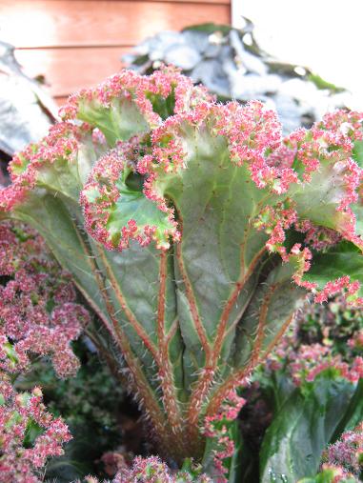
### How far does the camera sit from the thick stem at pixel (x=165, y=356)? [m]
0.486 m

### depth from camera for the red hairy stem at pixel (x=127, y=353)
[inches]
19.6 in

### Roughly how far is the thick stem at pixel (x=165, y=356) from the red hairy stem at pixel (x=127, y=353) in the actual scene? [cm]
2.5 cm

